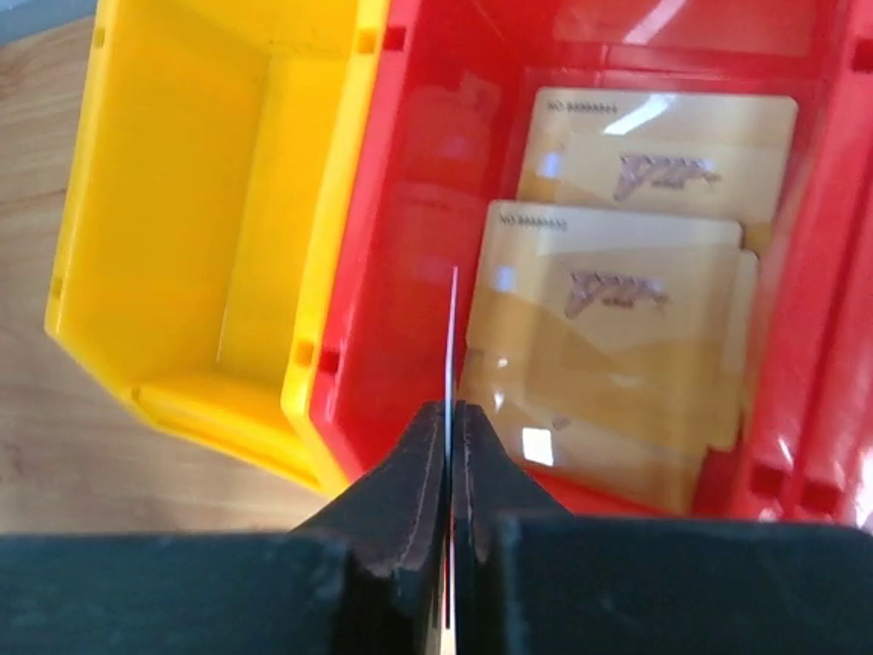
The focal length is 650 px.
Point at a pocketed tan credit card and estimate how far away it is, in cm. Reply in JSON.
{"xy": [631, 150], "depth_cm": 22.2}
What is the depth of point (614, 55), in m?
0.225
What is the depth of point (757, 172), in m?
0.206
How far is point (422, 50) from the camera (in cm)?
17.8
